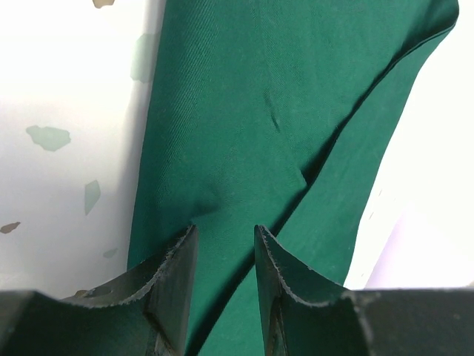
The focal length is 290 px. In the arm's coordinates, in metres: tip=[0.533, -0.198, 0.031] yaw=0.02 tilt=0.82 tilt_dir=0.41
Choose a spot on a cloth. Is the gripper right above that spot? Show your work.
Cloth: at (244, 111)
Spot straight below the gripper: (212, 218)
Offset right in the picture ~ 0.021 m
Offset up in the picture ~ 0.055 m
Picture right, in the arm's axes = (cos(yaw), sin(yaw)) = (cos(0.02), sin(0.02)) = (1.000, 0.020)
Picture up, in the arm's axes = (-sin(yaw), cos(yaw)) = (-0.020, 1.000)
Move = offset right * picture right + offset up * picture up = 0.021 * (1.000, 0.020) + 0.055 * (-0.020, 1.000) = (0.020, 0.055) m
New position = tip + move = (0.533, -0.198) + (0.020, 0.055) = (0.553, -0.143) m
Distance to move = sqrt(0.020**2 + 0.055**2) = 0.059 m
Lined up (within 0.02 m)? 0.059 >= 0.02, so no
